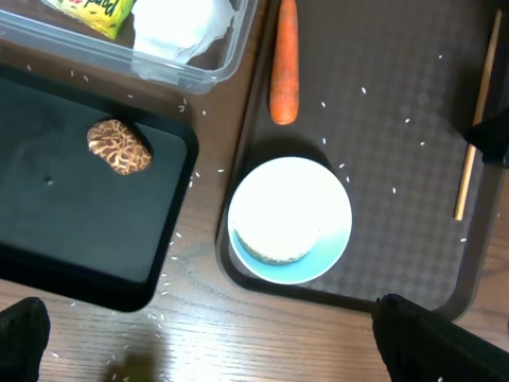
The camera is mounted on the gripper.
Query: Give me the side offset to the white tissue @ (179, 25), measured from the fingertips.
Result: left by 30 millimetres
Query: Find the offset of the brown tray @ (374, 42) from the fingertip point, expressed in the gripper frame.
Result: right by 178 millimetres; up by 53 millimetres; forward by 336 millimetres
Query: How far must I translate sideways so my jaws align with the pale bluish-white bowl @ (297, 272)?
Result: right by 85 millimetres
Query: How far does the hand need to go straight ahead to be even with the pale bluish-white bowl?
Result: approximately 199 millimetres
